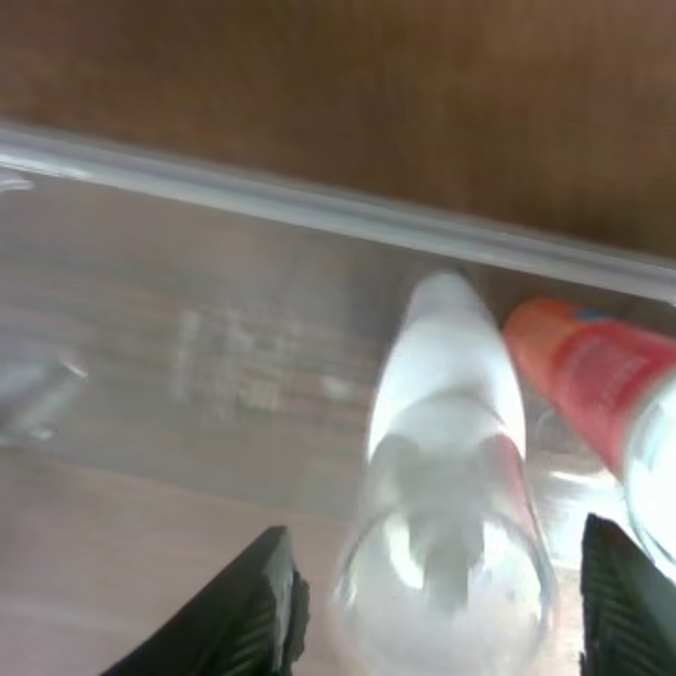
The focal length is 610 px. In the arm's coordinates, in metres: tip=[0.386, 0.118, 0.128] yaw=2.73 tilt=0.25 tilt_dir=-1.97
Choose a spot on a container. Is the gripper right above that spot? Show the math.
Container: pixel (29, 246)
Going straight down, the gripper lands at: (416, 365)
Offset right in the image ≈ -0.139 m
Offset up in the image ≈ 0.043 m
Image right, in the arm's axes = (cos(yaw), sin(yaw)) = (cos(2.73), sin(2.73)) = (-0.916, 0.400)
Image up, in the arm's axes = (-sin(yaw), cos(yaw)) = (-0.400, -0.916)
Move = offset right × image right + offset up × image up = -0.139 × (-0.916, 0.400) + 0.043 × (-0.400, -0.916) = (0.110, -0.095) m
New position = tip + move = (0.386, 0.118) + (0.110, -0.095) = (0.496, 0.023) m
Distance to move = √(0.110² + (-0.095)²) = 0.145 m
Lined up (within 0.02 m)? 0.145 ≥ 0.02, so no
